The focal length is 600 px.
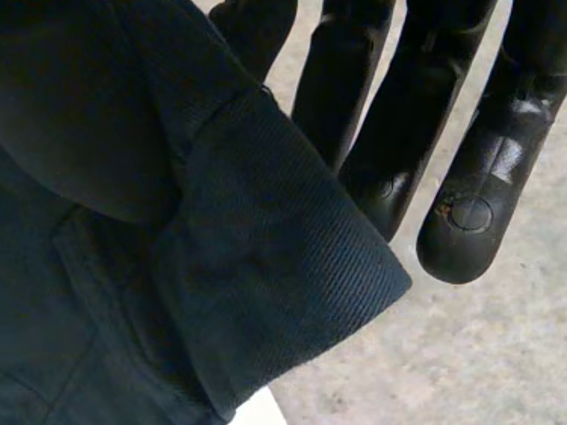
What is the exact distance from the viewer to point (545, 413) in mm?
622

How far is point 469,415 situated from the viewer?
2.144ft

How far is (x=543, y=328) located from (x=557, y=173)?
0.168 metres

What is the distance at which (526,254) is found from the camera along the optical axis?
0.652 metres

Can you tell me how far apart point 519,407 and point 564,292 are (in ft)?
0.437

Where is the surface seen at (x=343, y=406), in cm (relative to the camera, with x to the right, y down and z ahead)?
(7.4, 23.7, 71.4)

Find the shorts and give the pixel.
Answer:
(23, 241)

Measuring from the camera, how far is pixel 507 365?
2.114 ft

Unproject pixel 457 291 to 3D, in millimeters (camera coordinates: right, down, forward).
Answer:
(198, 90, 677)

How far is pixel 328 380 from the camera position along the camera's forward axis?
727 millimetres

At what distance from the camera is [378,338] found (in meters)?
0.708

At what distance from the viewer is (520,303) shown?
25.48 inches

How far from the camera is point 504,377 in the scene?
64.4 cm
